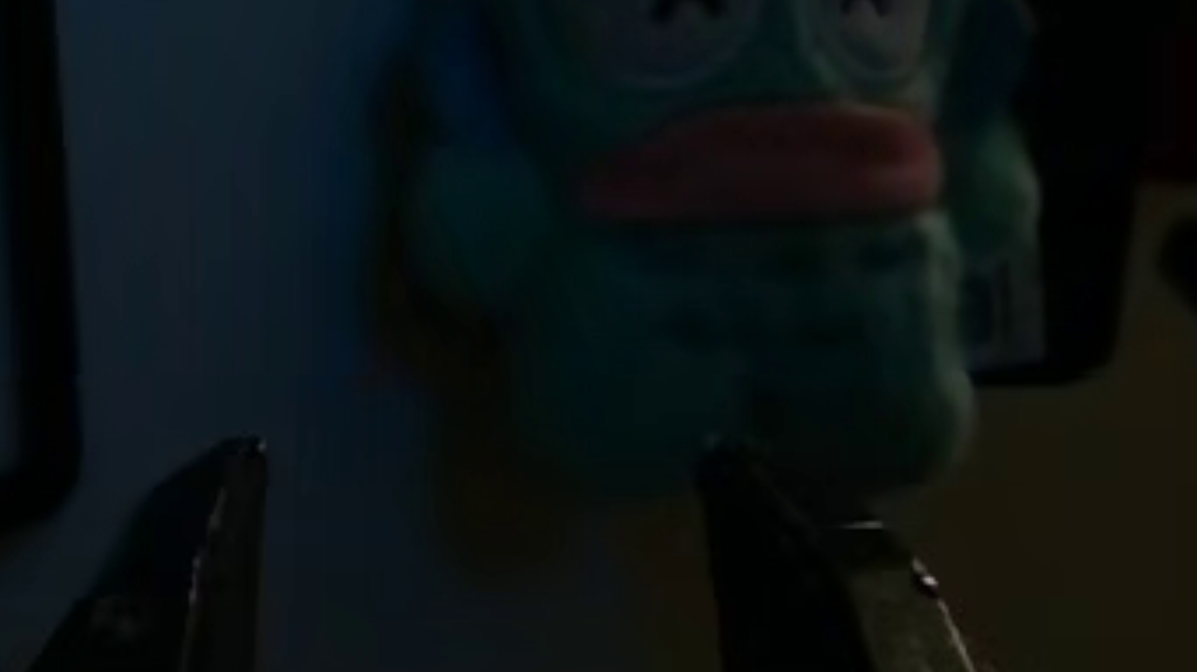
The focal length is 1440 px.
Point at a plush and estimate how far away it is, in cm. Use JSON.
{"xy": [722, 166], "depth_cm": 17.4}
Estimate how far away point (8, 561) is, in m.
0.18
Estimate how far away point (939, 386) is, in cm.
18.6
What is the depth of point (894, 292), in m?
0.18
